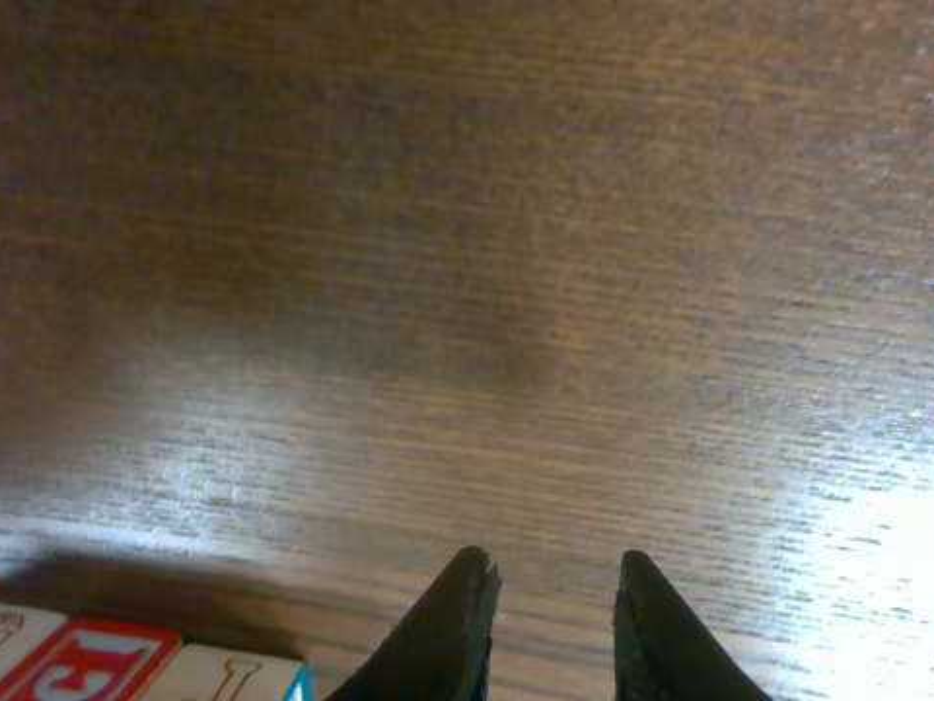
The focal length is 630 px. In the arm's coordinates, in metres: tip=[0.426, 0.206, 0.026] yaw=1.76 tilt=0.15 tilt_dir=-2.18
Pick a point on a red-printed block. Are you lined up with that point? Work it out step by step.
Red-printed block: pixel (94, 663)
Going straight down, the gripper lands at: (566, 470)
Gap right in the picture: about -0.106 m
Gap up in the picture: about -0.051 m
Picture right, in the arm's axes = (cos(yaw), sin(yaw)) = (cos(1.76), sin(1.76)) = (-0.188, 0.982)
Picture up, in the arm's axes = (-sin(yaw), cos(yaw)) = (-0.982, -0.188)
Move = gap right * picture right + gap up * picture up = -0.106 * (-0.188, 0.982) + (-0.051) * (-0.982, -0.188) = (0.070, -0.095) m
New position = tip + move = (0.426, 0.206) + (0.070, -0.095) = (0.496, 0.111) m
Length of the move = sqrt(0.070^2 + (-0.095)^2) = 0.118 m
Lined up (within 0.02 m)? 0.118 >= 0.02, so no
